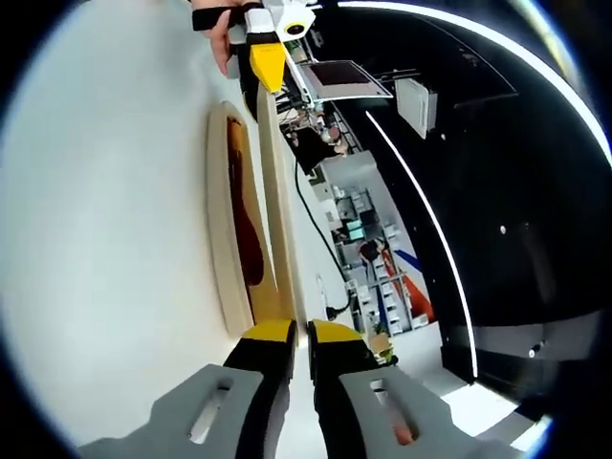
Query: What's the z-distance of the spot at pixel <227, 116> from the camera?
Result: 0.2 m
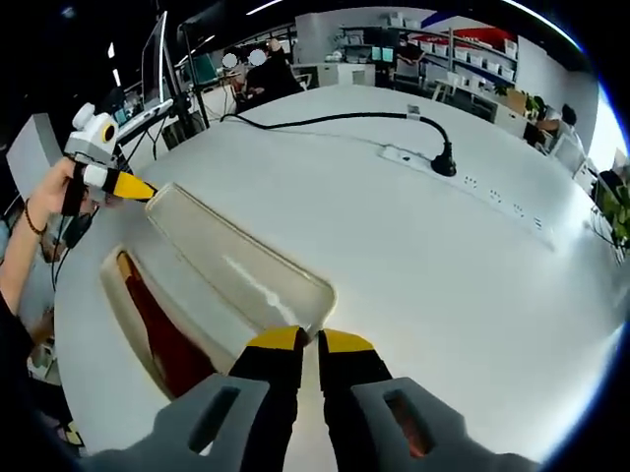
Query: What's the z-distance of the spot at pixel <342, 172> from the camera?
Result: 0.2 m
